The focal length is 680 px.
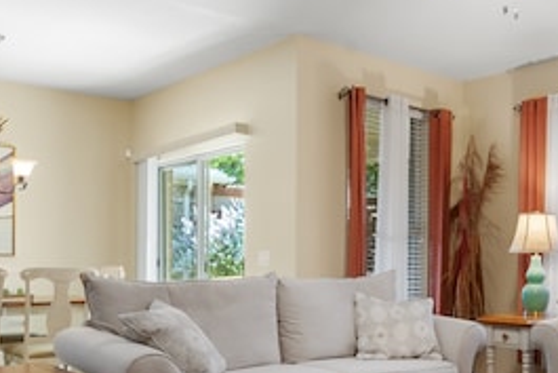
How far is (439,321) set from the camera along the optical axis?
3.99 metres

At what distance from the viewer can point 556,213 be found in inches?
193

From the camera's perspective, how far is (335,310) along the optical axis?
403cm

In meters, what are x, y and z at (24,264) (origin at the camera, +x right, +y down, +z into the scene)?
(-2.27, 0.76, 6.78)

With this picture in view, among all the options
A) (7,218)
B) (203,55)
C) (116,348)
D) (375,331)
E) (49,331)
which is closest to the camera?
(116,348)

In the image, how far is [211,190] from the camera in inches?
256

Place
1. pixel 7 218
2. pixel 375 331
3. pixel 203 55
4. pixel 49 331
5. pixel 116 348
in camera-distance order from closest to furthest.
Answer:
1. pixel 116 348
2. pixel 375 331
3. pixel 49 331
4. pixel 203 55
5. pixel 7 218

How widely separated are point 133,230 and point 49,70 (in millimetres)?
1707

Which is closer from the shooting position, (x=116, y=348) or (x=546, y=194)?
(x=116, y=348)

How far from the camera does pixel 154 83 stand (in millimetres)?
6649

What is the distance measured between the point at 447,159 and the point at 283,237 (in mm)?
1541

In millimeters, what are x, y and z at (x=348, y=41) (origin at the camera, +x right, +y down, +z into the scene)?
(533, -1039, 5106)

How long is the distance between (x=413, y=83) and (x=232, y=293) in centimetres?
273

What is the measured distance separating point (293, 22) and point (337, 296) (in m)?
1.89

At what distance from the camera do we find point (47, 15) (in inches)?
197

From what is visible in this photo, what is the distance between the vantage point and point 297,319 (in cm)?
390

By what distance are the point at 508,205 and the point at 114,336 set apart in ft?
11.3

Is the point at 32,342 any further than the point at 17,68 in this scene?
No

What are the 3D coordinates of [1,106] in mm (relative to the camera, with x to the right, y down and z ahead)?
(-2371, -649, 6790)

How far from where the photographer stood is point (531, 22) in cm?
447

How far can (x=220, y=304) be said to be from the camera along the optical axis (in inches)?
145

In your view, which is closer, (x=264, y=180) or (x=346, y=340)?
(x=346, y=340)

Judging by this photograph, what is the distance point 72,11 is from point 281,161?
5.25 feet
